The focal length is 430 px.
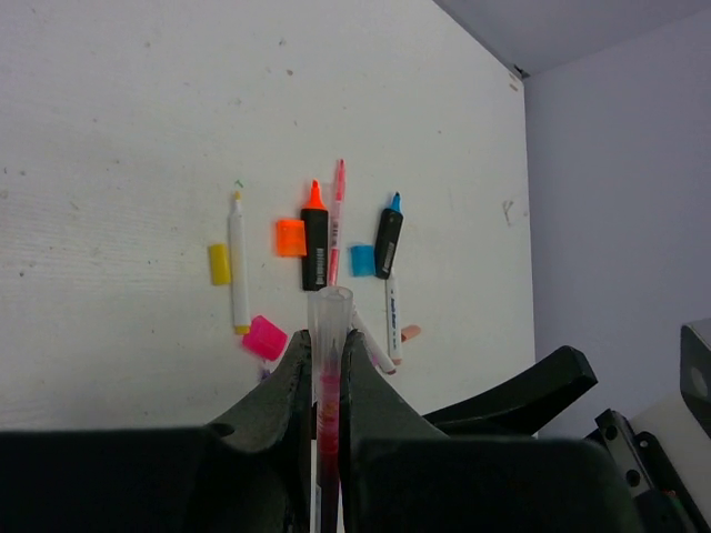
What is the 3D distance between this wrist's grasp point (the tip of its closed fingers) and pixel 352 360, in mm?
34

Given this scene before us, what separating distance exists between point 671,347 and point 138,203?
74.7 cm

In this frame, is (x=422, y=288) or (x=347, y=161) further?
(x=422, y=288)

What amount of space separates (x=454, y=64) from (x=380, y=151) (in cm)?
23.9

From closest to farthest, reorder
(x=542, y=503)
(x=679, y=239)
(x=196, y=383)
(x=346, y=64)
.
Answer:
(x=542, y=503) < (x=196, y=383) < (x=346, y=64) < (x=679, y=239)

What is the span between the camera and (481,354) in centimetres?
61.4

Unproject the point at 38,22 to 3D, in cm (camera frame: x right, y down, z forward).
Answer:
(-19.5, -14.8, 25.8)

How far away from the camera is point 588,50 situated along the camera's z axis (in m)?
0.765

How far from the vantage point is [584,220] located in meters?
0.761

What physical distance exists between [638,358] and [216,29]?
0.738 meters

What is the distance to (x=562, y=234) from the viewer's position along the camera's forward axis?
0.784 metres

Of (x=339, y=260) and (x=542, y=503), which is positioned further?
(x=339, y=260)

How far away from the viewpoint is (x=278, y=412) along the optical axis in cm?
8.2

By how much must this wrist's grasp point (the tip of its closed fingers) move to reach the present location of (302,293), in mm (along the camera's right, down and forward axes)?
(-45, -3, 240)

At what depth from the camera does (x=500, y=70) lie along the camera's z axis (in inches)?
28.77

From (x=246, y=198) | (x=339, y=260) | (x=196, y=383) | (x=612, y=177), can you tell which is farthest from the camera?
(x=612, y=177)

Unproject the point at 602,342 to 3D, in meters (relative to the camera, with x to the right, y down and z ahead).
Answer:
(0.405, 0.123, 0.725)

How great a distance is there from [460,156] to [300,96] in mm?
284

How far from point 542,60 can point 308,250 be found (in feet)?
2.206

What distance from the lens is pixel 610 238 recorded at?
73.1 cm

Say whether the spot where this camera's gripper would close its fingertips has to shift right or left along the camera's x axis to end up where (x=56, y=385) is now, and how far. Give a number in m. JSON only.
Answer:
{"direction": "left", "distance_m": 0.172}

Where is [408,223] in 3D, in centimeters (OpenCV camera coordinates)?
(5.4, -5.4, 50.9)

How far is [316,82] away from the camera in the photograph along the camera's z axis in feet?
1.375

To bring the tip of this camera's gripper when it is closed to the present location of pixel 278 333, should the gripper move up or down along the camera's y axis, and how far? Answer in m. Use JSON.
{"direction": "down", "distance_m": 0.027}

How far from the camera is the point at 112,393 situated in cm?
27.2

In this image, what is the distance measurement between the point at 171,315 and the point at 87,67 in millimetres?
170
